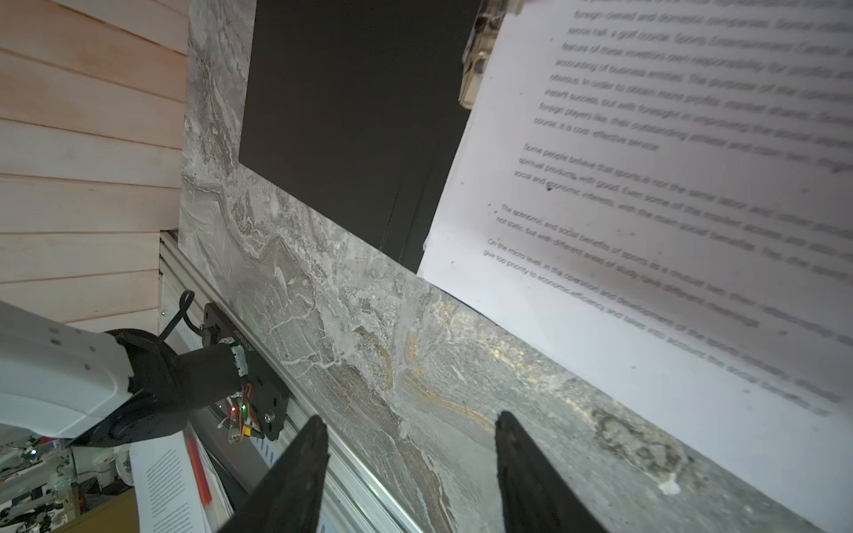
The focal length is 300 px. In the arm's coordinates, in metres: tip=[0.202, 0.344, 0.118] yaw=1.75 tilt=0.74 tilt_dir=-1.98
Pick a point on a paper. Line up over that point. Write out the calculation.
Paper: pixel (641, 230)
Where the gripper would land: (510, 338)
Offset right in the image ≈ 0.059 m
Offset up in the image ≈ 0.060 m
Image right, in the arm's axes = (cos(yaw), sin(yaw)) = (cos(1.75), sin(1.75)) = (-0.178, 0.984)
Image up, in the arm's axes = (-sin(yaw), cos(yaw)) = (-0.984, -0.178)
Move = offset right · image right + offset up · image up = 0.059 · (-0.178, 0.984) + 0.060 · (-0.984, -0.178) = (-0.070, 0.047) m
Goal = tip + move = (0.202, 0.344) + (-0.070, 0.047) = (0.132, 0.391) m
Length of the move = √((-0.070)² + 0.047²) = 0.084 m
Lined up to begin with (within 0.02 m)? 0.084 ≥ 0.02, so no
